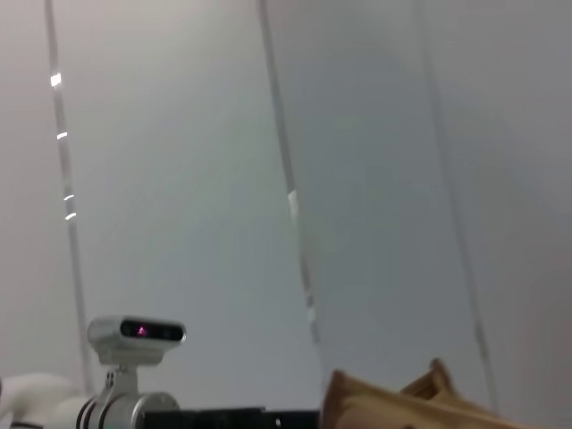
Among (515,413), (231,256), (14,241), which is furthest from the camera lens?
(231,256)

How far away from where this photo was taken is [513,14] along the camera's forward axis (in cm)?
61.4

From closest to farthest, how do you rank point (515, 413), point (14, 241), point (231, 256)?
point (515, 413) → point (14, 241) → point (231, 256)

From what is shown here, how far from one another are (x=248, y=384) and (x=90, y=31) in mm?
662

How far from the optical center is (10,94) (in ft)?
2.824

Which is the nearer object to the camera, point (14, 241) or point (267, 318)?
point (14, 241)

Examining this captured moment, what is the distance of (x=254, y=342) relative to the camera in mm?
945

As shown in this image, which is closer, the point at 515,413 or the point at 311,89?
the point at 515,413

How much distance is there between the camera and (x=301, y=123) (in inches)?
38.97

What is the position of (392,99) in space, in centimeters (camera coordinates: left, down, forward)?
(-14.8, -17.0, 79.5)

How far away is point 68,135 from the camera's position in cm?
88.6

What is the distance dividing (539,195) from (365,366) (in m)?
0.417

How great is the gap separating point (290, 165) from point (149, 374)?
0.446 metres

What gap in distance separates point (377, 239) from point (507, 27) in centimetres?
35.4

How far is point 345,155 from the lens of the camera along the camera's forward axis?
0.897 meters

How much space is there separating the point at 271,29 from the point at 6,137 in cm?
51.8

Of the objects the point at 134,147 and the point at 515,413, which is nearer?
the point at 515,413

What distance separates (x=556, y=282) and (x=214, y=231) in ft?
1.821

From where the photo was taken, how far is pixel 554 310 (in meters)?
0.603

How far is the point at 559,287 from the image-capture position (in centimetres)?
59.6

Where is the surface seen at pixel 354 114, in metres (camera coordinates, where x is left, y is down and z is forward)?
(-0.100, -0.162, 0.870)

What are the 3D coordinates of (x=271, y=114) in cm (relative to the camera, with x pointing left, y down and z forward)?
(4.0, -19.3, 103.1)

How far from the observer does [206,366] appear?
2.978ft
